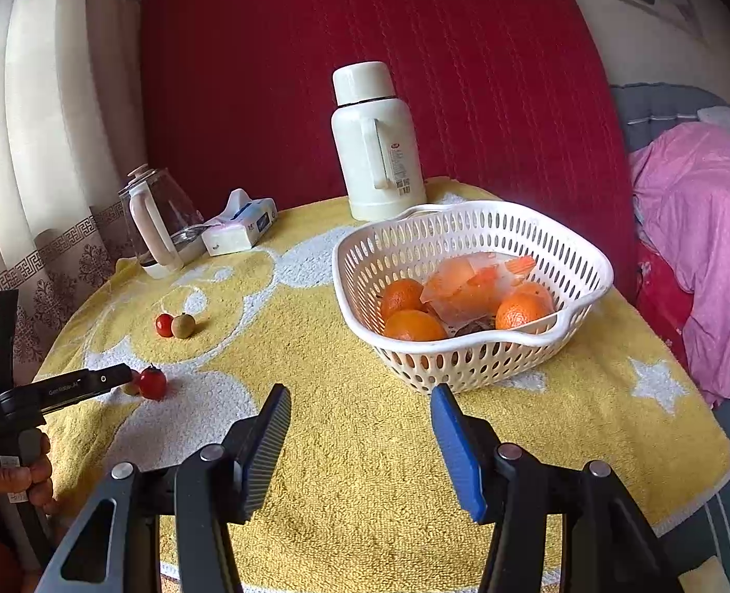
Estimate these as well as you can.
Which one is less deep in the scene, the spot at x=288, y=338 or the spot at x=489, y=473? Reply in plain English.
Pretty sure it's the spot at x=489, y=473.
How far apart are the spot at x=166, y=373 and the white basket at x=465, y=231 in real space, point to point? Use inches. Reply in plain English.
They're about 12.4 inches apart.
The spot at x=369, y=154 and the white basket at x=465, y=231: which of them is farther from the lens? Reply in plain English.
The spot at x=369, y=154 is the more distant one.
What distance is the spot at x=275, y=271 from the camera at? Use inches. Reply in plain English.
I'd say 15.2 inches.
